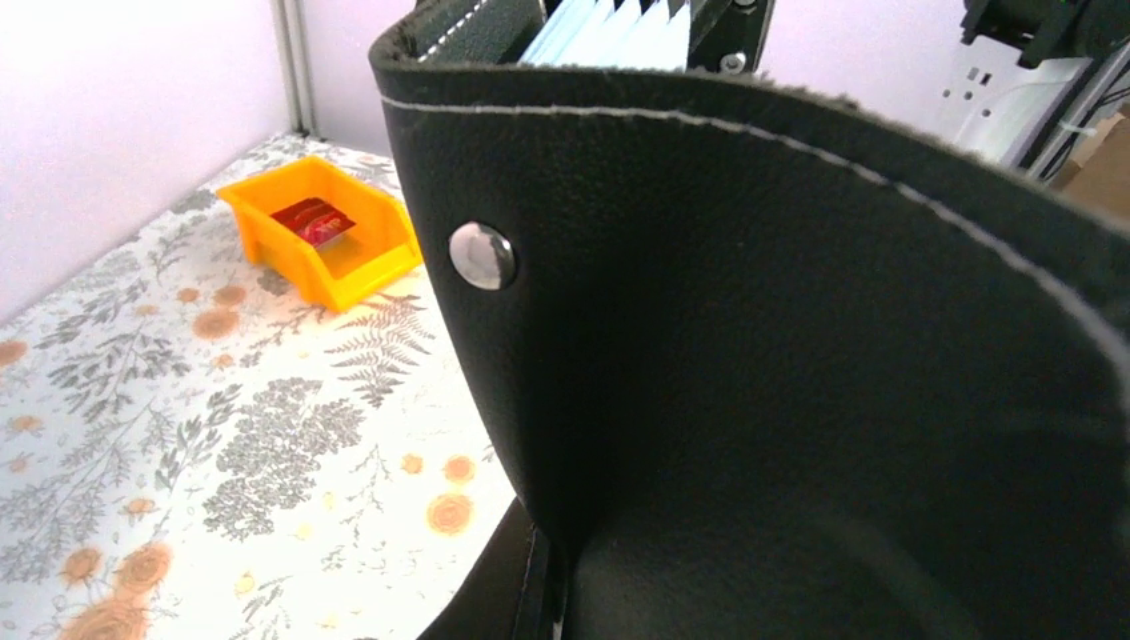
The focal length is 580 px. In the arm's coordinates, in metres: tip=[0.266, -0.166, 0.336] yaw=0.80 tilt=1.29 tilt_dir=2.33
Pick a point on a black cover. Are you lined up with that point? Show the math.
Black cover: pixel (794, 356)
Going straight down, the gripper lands at: (578, 527)
Error right in the image ≈ 0.011 m
Error up in the image ≈ -0.014 m, ignoring height (the point only appears above the landing spot because of the viewpoint)
Image right, in the arm's axes = (cos(yaw), sin(yaw)) = (cos(0.80), sin(0.80)) = (0.697, 0.717)
Image up, in the arm's axes = (-sin(yaw), cos(yaw)) = (-0.717, 0.697)
Move = error right × image right + error up × image up = 0.011 × (0.697, 0.717) + (-0.014) × (-0.717, 0.697) = (0.018, -0.002) m
Goal = tip + move = (0.266, -0.166) + (0.018, -0.002) = (0.284, -0.168) m
Distance to move = √(0.018² + (-0.002)²) = 0.018 m
Lined up (within 0.02 m)? 0.018 < 0.02, so yes
